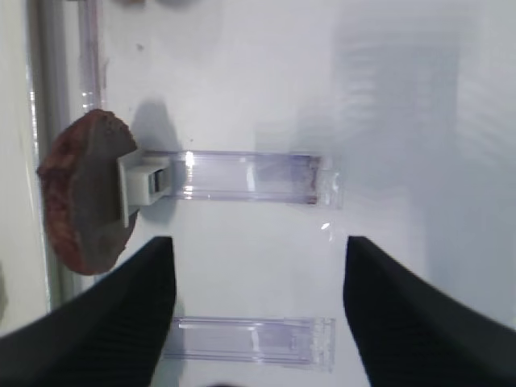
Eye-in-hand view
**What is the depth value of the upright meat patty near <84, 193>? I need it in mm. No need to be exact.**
194mm

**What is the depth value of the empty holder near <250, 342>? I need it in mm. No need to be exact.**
302mm

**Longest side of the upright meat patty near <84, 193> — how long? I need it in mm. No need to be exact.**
85mm

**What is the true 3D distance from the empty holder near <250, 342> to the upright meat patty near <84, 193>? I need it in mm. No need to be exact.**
178mm

